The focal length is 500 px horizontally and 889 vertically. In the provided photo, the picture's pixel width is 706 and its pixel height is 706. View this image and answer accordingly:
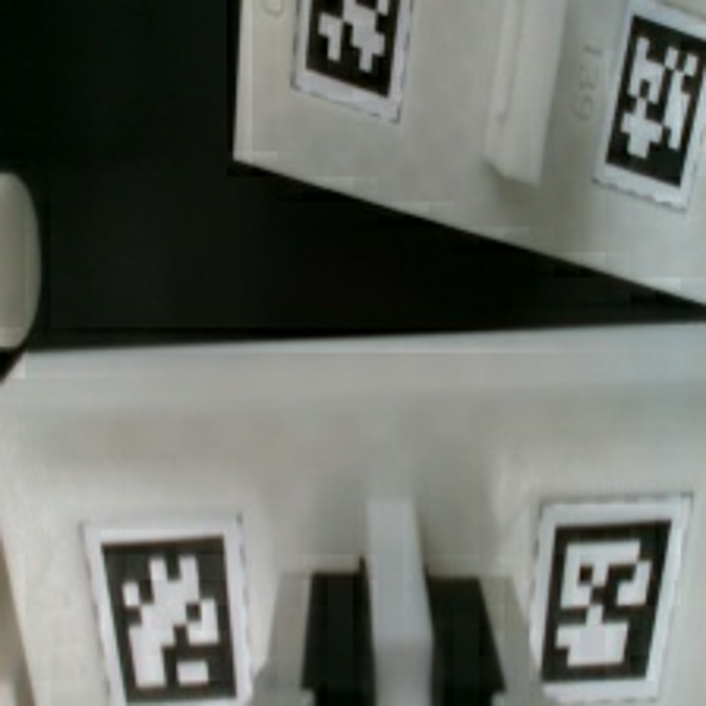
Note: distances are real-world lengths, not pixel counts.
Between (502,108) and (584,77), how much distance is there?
25 millimetres

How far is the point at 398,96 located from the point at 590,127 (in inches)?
1.85

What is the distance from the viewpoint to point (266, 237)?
0.135 m

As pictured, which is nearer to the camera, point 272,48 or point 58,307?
point 272,48

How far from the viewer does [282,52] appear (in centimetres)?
11.5

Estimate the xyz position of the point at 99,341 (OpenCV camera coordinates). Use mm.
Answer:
(-72, -1, 138)

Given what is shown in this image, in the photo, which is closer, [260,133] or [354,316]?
[260,133]

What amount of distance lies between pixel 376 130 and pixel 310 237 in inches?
1.07

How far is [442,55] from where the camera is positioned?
116 millimetres

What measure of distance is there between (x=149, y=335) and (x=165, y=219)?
0.019 meters

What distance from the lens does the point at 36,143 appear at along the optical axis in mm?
128

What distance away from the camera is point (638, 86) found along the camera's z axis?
0.120m

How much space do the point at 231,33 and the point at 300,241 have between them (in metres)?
0.034

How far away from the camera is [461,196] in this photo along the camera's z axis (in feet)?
0.402

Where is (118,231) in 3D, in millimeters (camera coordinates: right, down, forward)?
(-64, -17, 133)

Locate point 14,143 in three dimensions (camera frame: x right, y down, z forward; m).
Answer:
(-0.088, -0.029, 0.128)

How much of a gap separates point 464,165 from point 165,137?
7.6 centimetres

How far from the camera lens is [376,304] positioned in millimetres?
140

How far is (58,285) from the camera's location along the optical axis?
135 millimetres

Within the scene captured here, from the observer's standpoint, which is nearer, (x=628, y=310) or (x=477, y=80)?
(x=477, y=80)

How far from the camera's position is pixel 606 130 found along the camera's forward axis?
0.398 ft
